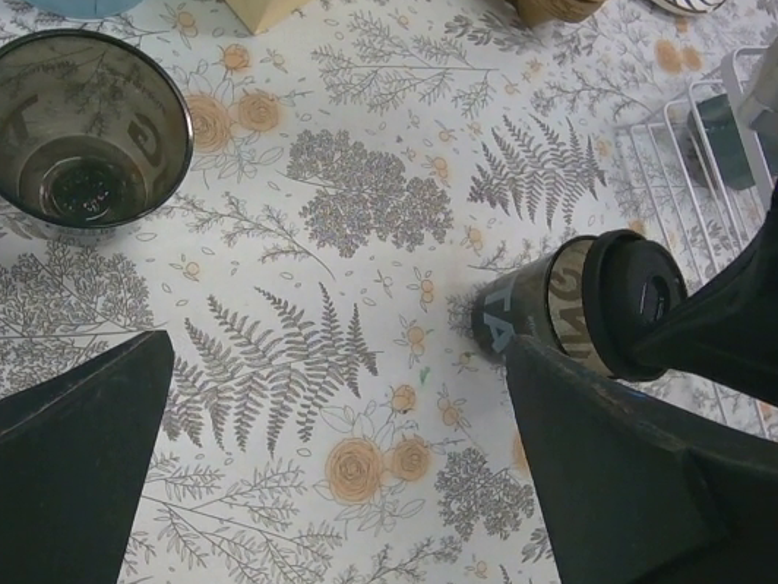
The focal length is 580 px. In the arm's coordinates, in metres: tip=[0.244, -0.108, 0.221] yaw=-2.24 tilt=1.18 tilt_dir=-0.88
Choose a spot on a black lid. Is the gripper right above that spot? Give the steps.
Black lid: pixel (632, 284)
Going straight down, the gripper lands at: (183, 390)
Gap right in the picture ≈ 0.206 m
Gap up in the picture ≈ 0.054 m
Picture right, in the arm's axes = (cos(yaw), sin(yaw)) = (cos(-2.24), sin(-2.24)) = (-0.620, -0.784)
Picture up, in the arm's axes = (-sin(yaw), cos(yaw)) = (0.784, -0.620)
Move = gap right · picture right + gap up · picture up = 0.206 · (-0.620, -0.784) + 0.054 · (0.784, -0.620) = (-0.085, -0.195) m
Target = tip + move = (0.244, -0.108) + (-0.085, -0.195) = (0.159, -0.303) m
Length of the move = √((-0.085)² + (-0.195)²) = 0.213 m
Lined up (within 0.02 m)? 0.213 ≥ 0.02, so no
